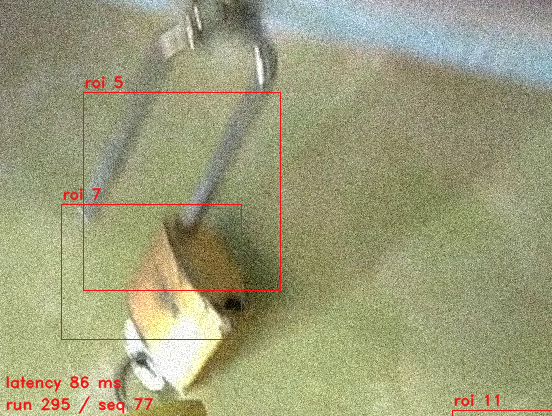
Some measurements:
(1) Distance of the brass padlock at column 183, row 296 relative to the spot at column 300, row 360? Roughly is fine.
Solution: Approx. 29 millimeters
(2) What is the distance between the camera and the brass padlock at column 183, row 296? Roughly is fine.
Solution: Approx. 170 millimeters
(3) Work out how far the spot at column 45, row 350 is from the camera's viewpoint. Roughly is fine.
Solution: Approx. 219 millimeters
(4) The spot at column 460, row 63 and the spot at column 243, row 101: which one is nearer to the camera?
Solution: The spot at column 460, row 63
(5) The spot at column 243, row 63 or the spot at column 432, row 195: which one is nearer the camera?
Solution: The spot at column 432, row 195
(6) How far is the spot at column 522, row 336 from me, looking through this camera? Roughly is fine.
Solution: Approx. 146 millimeters
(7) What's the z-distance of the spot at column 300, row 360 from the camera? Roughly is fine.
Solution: Approx. 174 millimeters
